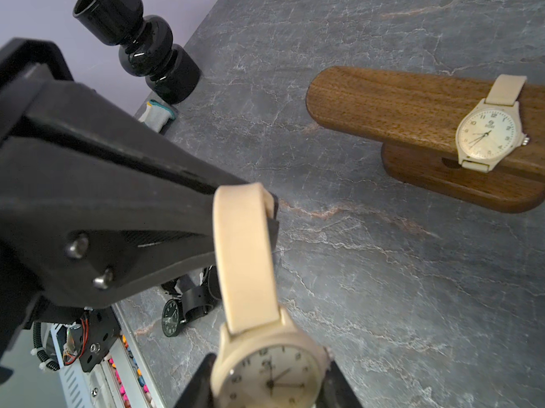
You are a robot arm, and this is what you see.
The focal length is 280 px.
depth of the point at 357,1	40.4 centimetres
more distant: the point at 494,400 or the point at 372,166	The point at 372,166
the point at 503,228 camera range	22.5 centimetres
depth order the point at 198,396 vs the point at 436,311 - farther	The point at 436,311
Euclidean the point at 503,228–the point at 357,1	34.1 centimetres
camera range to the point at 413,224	25.6 centimetres
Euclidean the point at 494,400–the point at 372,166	19.9 centimetres
